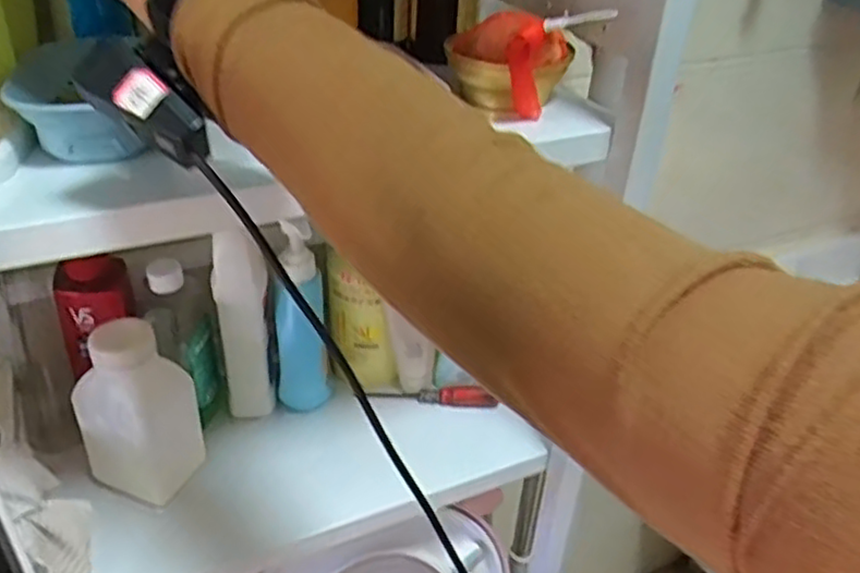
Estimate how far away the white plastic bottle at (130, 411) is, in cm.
61.8
